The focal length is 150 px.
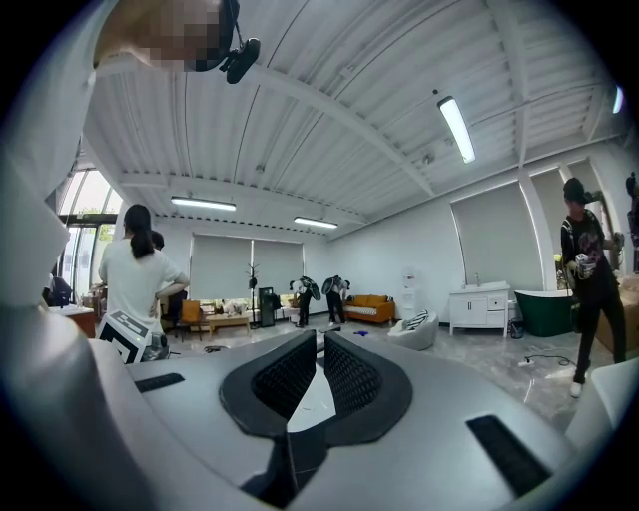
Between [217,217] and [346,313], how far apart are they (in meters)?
4.221

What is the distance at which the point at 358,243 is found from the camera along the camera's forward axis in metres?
4.387

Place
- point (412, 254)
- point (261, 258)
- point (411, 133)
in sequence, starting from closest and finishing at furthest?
point (411, 133) → point (412, 254) → point (261, 258)

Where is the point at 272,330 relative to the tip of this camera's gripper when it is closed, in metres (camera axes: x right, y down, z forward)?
(-1.160, 1.676, 3.108)

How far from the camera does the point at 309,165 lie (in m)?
2.047

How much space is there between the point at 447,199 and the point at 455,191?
24.1cm

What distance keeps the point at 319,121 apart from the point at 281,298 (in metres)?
4.302

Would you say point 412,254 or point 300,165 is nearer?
point 300,165

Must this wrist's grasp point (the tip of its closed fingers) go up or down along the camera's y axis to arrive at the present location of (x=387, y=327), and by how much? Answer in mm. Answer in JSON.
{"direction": "down", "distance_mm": 1445}

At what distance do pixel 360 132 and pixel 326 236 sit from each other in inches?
163.56

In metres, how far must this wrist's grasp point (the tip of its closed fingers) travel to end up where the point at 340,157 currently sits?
2.355

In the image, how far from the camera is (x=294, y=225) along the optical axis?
14.394 ft

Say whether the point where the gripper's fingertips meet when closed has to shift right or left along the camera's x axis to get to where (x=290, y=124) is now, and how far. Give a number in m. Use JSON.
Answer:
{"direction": "left", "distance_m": 0.352}

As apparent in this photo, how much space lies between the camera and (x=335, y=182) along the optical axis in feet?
8.180

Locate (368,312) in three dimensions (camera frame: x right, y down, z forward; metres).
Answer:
(1.053, 1.265, 3.199)

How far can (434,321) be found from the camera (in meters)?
1.759

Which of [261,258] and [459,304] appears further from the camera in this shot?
[261,258]

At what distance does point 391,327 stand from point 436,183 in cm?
311.7

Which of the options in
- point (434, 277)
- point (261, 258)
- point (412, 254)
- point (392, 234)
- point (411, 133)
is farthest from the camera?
point (261, 258)

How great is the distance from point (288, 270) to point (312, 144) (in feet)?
11.814

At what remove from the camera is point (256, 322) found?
359.6cm

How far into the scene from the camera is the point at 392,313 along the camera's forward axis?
3.202 metres

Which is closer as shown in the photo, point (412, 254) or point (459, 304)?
point (459, 304)

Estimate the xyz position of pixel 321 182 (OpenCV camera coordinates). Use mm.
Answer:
(-3, -1307, 2472)

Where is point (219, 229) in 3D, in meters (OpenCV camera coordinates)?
(-2.843, -0.768, 3.657)

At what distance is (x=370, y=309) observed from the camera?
3.185 metres

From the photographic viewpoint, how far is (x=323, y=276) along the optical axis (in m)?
5.094
